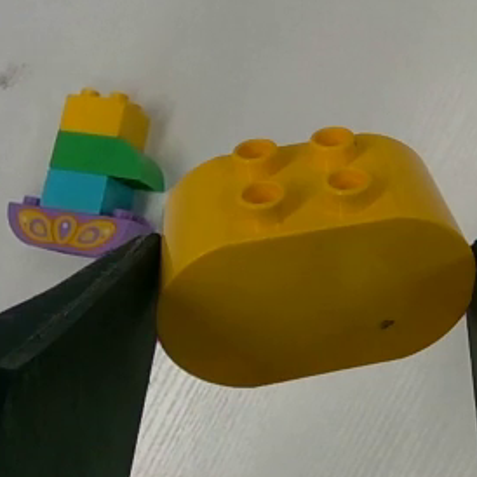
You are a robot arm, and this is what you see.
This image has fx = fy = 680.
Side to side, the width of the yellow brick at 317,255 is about 2.1 inches.
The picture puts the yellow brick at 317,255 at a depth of 4.8 inches.
